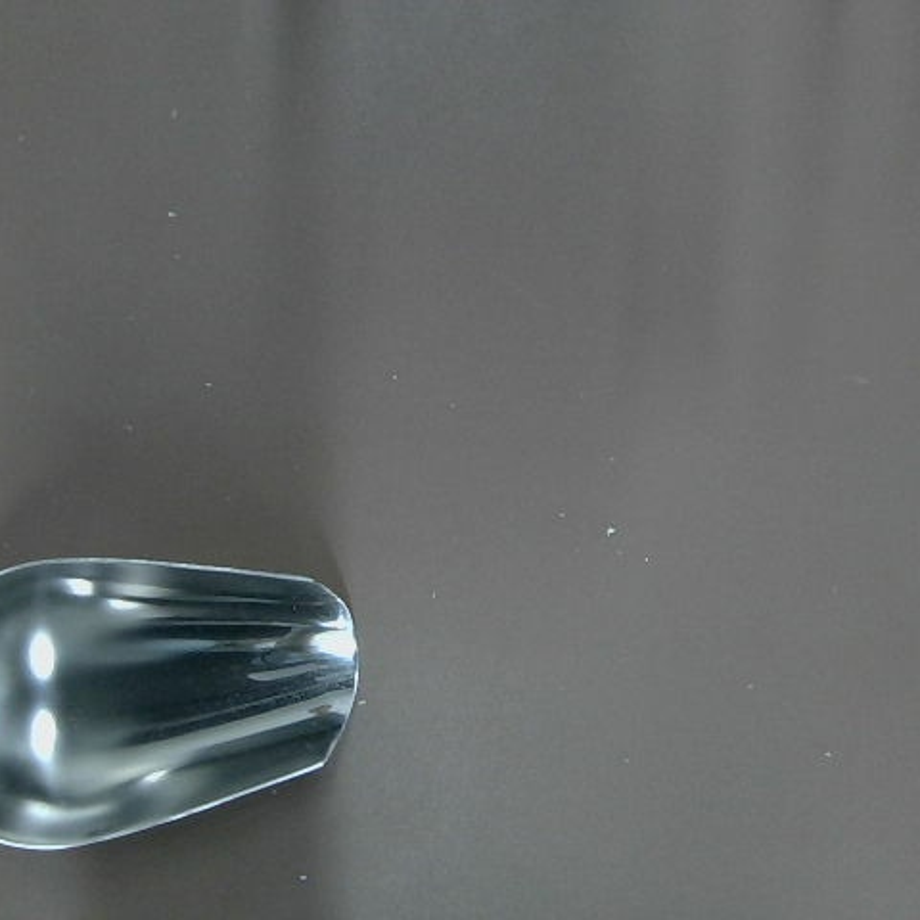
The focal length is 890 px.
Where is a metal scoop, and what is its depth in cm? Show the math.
Location: (121, 698)
Opposite edges: (93, 560), (93, 842)
Size in the image = 842 − 560 = 282 px
Physical size ≈ 9.7 cm
Depth = focal length × physical size ÷ size in the image = 890 × 9.7 ÷ 282 = 30.6 cm
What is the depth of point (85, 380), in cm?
33.2
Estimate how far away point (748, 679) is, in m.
0.341
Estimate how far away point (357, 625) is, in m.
0.338
